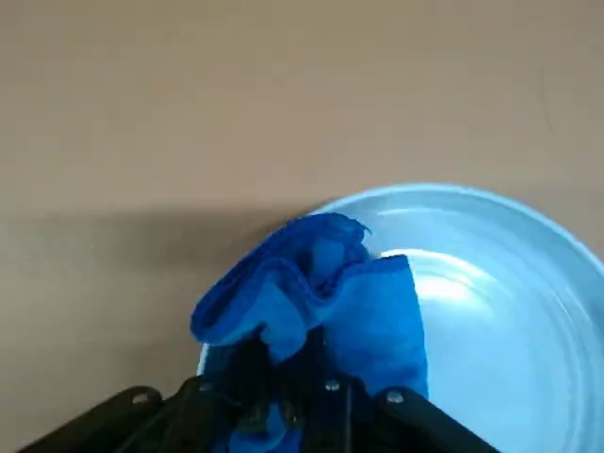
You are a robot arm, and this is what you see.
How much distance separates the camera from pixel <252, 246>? Estimated at 0.178 m.
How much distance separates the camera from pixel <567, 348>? Estimated at 0.167 m.
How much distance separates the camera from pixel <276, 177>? Estimated at 0.178 m.
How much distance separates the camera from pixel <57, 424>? Estimated at 0.177 m.
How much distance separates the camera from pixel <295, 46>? Estimated at 0.178 m.
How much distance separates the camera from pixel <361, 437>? Estimated at 0.091 m.
